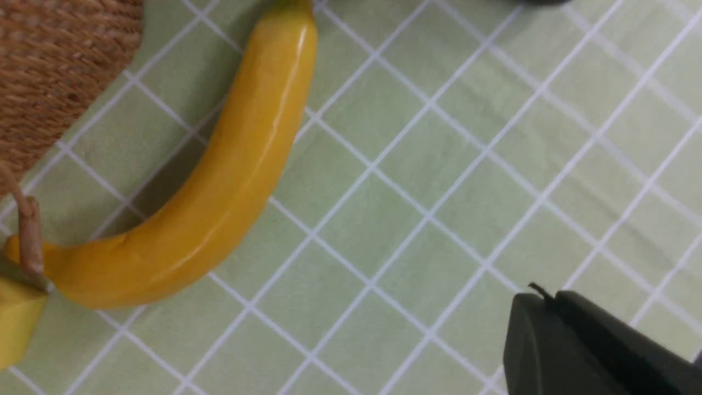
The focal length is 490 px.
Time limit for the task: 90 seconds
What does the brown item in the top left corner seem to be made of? Woven wicker or a similar fibre
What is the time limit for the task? 90 seconds
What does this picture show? A yellow-orange banana lies on a green surface with a grid of pale lines, with part of a brown woven item, a yellow object and some dark objects at the edges.
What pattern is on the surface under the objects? It has a grid of pale crossing lines.
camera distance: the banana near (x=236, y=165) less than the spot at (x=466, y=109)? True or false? true
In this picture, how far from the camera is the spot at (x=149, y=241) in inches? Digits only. 8.0
